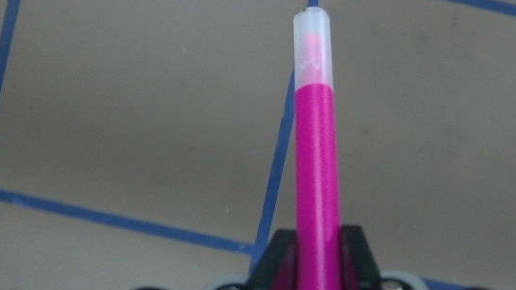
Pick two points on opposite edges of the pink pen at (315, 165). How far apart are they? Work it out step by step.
True size ≈ 1.5 cm
Opposite edges: (296, 166), (337, 164)
Size in the image = √((337 - 296)² + (166 - 164)²) = 41 px
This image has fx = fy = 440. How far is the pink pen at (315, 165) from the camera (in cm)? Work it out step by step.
Distance from the camera = focal length · true size / size in the image = 440 · 1.5 / 41 = 16.1 cm
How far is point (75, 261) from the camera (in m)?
0.366
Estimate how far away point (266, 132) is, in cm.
36.8
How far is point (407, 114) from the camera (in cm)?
37.1
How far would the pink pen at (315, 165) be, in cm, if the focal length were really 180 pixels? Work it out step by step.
Distance from the camera = focal length · true size / size in the image = 180 · 1.5 / 41 = 6.6 cm
